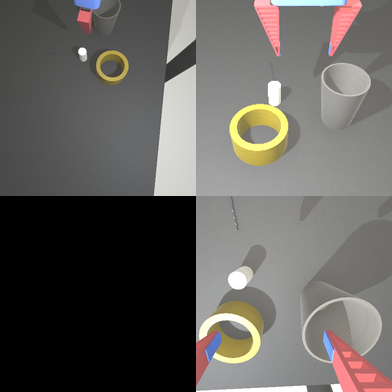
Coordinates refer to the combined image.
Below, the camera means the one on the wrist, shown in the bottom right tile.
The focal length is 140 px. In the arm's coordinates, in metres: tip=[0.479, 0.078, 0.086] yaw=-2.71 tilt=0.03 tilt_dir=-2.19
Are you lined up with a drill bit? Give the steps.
Drill bit: at (233, 212)
Spot straight below the gripper: (276, 285)
Error right in the picture ≈ -0.060 m
Error up in the picture ≈ 0.114 m
Picture right, in the arm's axes = (cos(yaw), sin(yaw)) = (cos(-2.71), sin(-2.71)) = (-0.908, -0.418)
Picture up, in the arm's axes = (-sin(yaw), cos(yaw)) = (0.418, -0.908)
Move = error right × picture right + error up × picture up = -0.060 × (-0.908, -0.418) + 0.114 × (0.418, -0.908) = (0.102, -0.078) m
Goal = tip + move = (0.479, 0.078) + (0.102, -0.078) = (0.581, 0.000) m
Length of the move = √(0.102² + (-0.078)²) = 0.128 m
Lined up (within 0.02 m)? 0.128 ≥ 0.02, so no
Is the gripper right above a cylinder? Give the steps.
Cylinder: at (240, 277)
Spot straight below the gripper: (276, 285)
Error right in the picture ≈ -0.048 m
Error up in the picture ≈ 0.025 m
Picture right, in the arm's axes = (cos(yaw), sin(yaw)) = (cos(-2.71), sin(-2.71)) = (-0.908, -0.418)
Picture up, in the arm's axes = (-sin(yaw), cos(yaw)) = (0.418, -0.908)
Move = error right × picture right + error up × picture up = -0.048 × (-0.908, -0.418) + 0.025 × (0.418, -0.908) = (0.054, -0.003) m
Goal = tip + move = (0.479, 0.078) + (0.054, -0.003) = (0.533, 0.075) m
Length of the move = √(0.054² + (-0.003)²) = 0.054 m
Lined up (within 0.02 m)? 0.054 ≥ 0.02, so no
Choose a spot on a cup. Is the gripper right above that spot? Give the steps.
Cup: at (337, 319)
Spot straight below the gripper: (276, 285)
Error right in the picture ≈ 0.096 m
Error up in the picture ≈ -0.045 m
Picture right, in the arm's axes = (cos(yaw), sin(yaw)) = (cos(-2.71), sin(-2.71)) = (-0.908, -0.418)
Picture up, in the arm's axes = (-sin(yaw), cos(yaw)) = (0.418, -0.908)
Move = error right × picture right + error up × picture up = 0.096 × (-0.908, -0.418) + (-0.045) × (0.418, -0.908) = (-0.106, 0.001) m
Goal = tip + move = (0.479, 0.078) + (-0.106, 0.001) = (0.373, 0.079) m
Length of the move = √((-0.106)² + 0.001²) = 0.106 m
Lined up (within 0.02 m)? 0.106 ≥ 0.02, so no
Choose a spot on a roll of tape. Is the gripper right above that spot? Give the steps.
Roll of tape: at (229, 344)
Spot straight below the gripper: (276, 285)
Error right in the picture ≈ -0.093 m
Error up in the picture ≈ -0.114 m
Picture right, in the arm's axes = (cos(yaw), sin(yaw)) = (cos(-2.71), sin(-2.71)) = (-0.908, -0.418)
Picture up, in the arm's axes = (-sin(yaw), cos(yaw)) = (0.418, -0.908)
Move = error right × picture right + error up × picture up = -0.093 × (-0.908, -0.418) + (-0.114) × (0.418, -0.908) = (0.037, 0.142) m
Goal = tip + move = (0.479, 0.078) + (0.037, 0.142) = (0.516, 0.220) m
Length of the move = √(0.037² + 0.142²) = 0.147 m
Lined up (within 0.02 m)? 0.147 ≥ 0.02, so no
